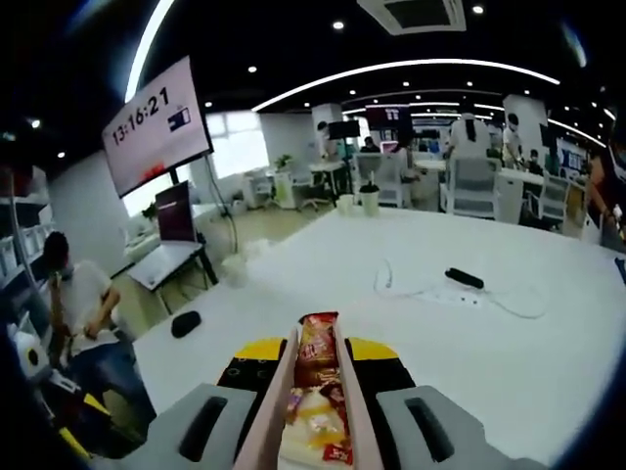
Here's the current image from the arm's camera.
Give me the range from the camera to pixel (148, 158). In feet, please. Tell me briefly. The z-distance from the camera to pixel (148, 158) is 1.7 ft.
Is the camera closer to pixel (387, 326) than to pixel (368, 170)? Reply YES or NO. YES
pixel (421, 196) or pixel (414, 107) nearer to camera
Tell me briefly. Looking at pixel (421, 196) and pixel (414, 107), what sits nearer the lens is pixel (421, 196).
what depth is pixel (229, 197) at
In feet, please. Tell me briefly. The camera sees pixel (229, 197) at a depth of 15.2 ft.
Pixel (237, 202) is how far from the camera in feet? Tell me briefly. From the lens, pixel (237, 202) is about 14.8 ft away.
